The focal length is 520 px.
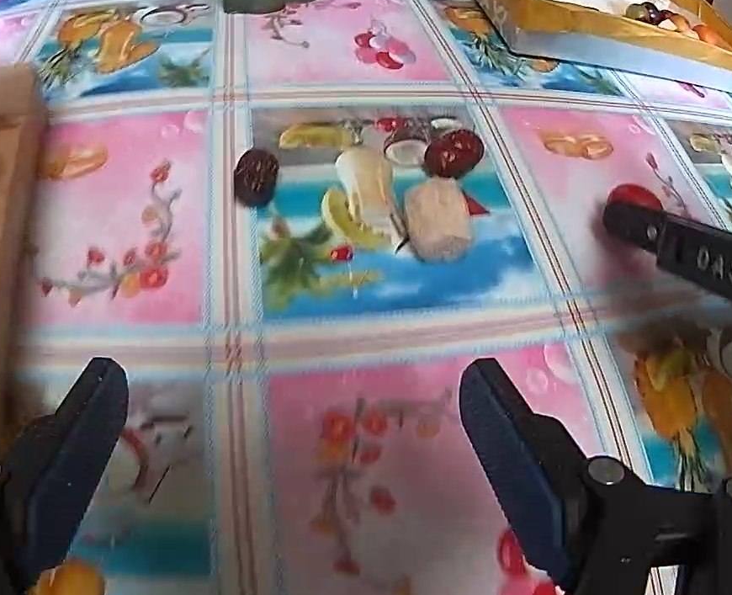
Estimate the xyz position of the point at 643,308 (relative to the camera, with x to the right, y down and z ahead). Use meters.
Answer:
(0.135, 0.009, 0.225)

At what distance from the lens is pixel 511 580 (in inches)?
6.08

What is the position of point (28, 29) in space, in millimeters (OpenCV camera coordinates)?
(-246, -192, 282)

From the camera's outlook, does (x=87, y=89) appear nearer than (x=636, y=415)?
No

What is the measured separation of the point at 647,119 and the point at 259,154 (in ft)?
0.898

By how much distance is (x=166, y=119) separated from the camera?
0.243m

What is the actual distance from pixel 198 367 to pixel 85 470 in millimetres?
99

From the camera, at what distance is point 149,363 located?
0.581 ft

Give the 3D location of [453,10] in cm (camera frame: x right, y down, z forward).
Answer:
(7.5, -22.1, 35.8)

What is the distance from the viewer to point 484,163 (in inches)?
10.21

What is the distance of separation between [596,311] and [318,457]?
0.139 metres

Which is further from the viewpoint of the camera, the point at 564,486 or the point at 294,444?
the point at 294,444

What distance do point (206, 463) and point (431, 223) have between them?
12.6cm

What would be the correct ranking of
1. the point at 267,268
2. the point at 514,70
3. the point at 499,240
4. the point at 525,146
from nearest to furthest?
1. the point at 267,268
2. the point at 499,240
3. the point at 525,146
4. the point at 514,70

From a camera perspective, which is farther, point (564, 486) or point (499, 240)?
point (499, 240)

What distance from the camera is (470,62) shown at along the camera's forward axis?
12.36 inches

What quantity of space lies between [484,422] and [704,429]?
16.6cm

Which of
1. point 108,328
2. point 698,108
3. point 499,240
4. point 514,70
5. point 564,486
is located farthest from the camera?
point 698,108

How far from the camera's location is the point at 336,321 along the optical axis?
0.655ft

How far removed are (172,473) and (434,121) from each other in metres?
0.218

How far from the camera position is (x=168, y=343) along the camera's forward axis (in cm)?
18.3

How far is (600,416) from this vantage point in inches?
7.59

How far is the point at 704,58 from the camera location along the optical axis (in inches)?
13.24
